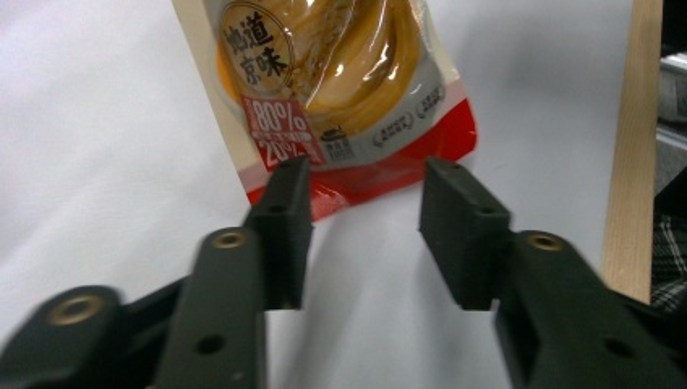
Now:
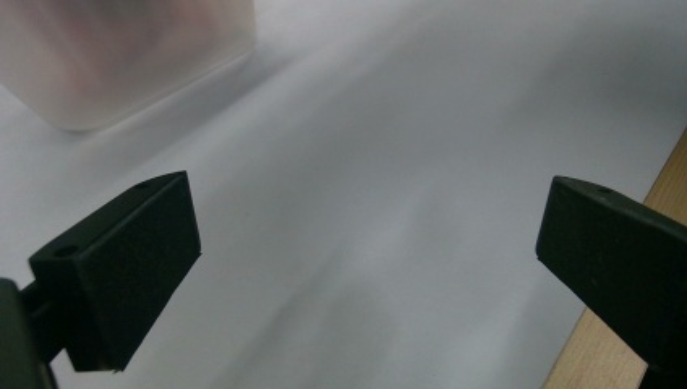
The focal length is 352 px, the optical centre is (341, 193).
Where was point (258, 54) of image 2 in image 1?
out of view
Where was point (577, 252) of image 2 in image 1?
on the gripper
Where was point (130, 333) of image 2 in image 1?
on the gripper
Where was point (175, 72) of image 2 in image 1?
out of view
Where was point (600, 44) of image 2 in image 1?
[488, 110]
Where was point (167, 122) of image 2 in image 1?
out of view
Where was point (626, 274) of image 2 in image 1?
on the gripper
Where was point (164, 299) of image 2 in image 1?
on the gripper
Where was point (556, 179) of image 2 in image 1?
on the gripper
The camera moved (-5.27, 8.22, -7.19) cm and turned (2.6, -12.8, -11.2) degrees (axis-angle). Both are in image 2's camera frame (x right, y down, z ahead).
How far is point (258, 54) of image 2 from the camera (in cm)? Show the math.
In image 1: out of view, so can't triangulate
Depth by eye ≈ 22.6 cm
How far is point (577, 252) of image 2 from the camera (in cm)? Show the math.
In image 1: it moves with the camera, so can't triangulate
Depth by eye ≈ 8.1 cm
